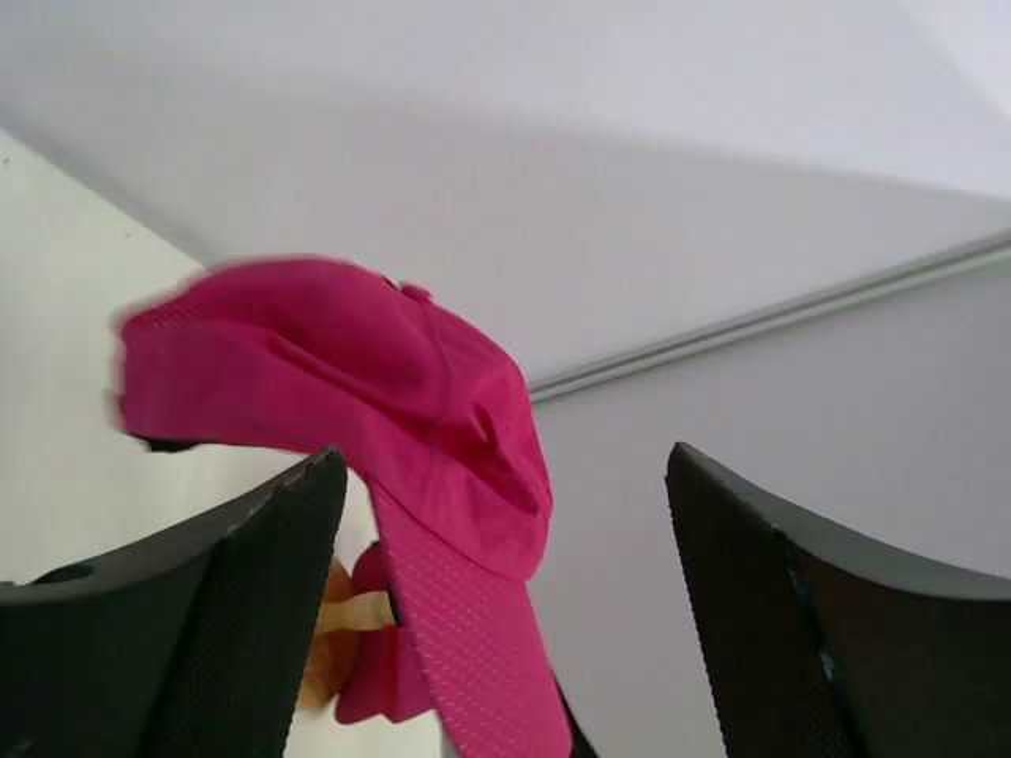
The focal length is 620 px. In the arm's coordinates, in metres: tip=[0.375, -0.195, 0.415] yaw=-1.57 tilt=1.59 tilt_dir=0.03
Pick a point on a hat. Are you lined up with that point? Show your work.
Hat: pixel (364, 395)
Where the gripper would land if lowered vertically: left of the image
Offset right in the image ≈ 0.009 m
Offset up in the image ≈ 0.049 m
Image right, in the arm's axes = (cos(yaw), sin(yaw)) = (cos(-1.57), sin(-1.57)) = (0.001, -1.000)
Image up, in the arm's axes = (-sin(yaw), cos(yaw)) = (1.000, 0.001)
Move = offset right × image right + offset up × image up = 0.009 × (0.001, -1.000) + 0.049 × (1.000, 0.001) = (0.049, -0.009) m
Target = tip + move = (0.375, -0.195) + (0.049, -0.009) = (0.424, -0.204) m
Distance to move = √(0.049² + (-0.009)²) = 0.050 m
Lined up (within 0.02 m)? 0.050 ≥ 0.02, so no
